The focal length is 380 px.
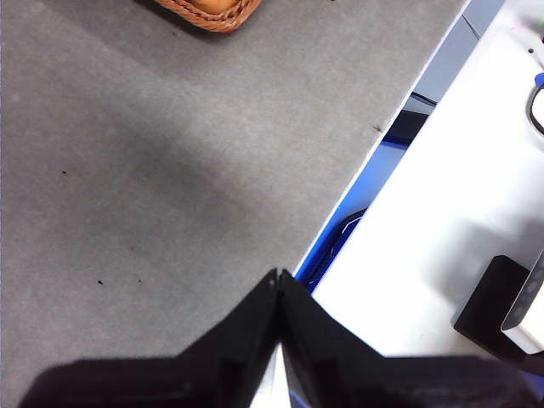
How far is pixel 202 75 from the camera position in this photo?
41.5 cm

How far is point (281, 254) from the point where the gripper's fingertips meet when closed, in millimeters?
242

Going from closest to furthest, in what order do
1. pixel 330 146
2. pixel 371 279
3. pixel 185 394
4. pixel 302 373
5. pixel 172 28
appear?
pixel 185 394 < pixel 302 373 < pixel 371 279 < pixel 330 146 < pixel 172 28

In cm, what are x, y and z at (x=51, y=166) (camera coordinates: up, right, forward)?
(4.0, -23.4, 40.0)

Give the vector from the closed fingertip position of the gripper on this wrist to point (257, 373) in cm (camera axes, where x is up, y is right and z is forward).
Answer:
(-1.2, -0.5, -4.3)

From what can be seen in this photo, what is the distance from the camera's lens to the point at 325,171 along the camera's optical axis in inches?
15.32

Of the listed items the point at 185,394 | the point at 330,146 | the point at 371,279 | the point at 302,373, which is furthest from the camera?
the point at 330,146

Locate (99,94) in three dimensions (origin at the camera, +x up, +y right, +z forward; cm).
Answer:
(11.7, -19.1, 41.5)

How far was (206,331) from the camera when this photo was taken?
36.1 centimetres

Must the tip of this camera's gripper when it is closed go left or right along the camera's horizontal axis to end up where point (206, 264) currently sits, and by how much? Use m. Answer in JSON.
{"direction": "left", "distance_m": 0.070}

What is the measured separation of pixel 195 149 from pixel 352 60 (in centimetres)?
19.1

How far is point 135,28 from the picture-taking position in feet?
1.412

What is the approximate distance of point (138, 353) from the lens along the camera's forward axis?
0.358 meters

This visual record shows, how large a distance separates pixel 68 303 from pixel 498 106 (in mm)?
466

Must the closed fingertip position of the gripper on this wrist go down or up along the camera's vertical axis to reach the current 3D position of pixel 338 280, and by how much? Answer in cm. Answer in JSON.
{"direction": "down", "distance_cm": 4.5}

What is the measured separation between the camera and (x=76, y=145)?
0.404 m

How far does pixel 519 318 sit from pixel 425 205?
12.6cm

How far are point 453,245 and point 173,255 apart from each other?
26.8 centimetres

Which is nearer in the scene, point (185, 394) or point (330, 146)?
point (185, 394)

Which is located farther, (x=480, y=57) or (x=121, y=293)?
(x=480, y=57)

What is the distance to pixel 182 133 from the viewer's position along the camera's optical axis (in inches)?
15.82

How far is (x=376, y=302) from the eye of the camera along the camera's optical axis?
0.360 metres

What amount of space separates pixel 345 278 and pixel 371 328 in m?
0.050

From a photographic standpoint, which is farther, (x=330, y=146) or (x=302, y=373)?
(x=330, y=146)

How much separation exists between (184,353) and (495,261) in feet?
1.160

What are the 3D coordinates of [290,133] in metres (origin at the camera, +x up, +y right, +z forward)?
(0.074, 0.012, 0.399)

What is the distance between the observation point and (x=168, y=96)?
1.348ft
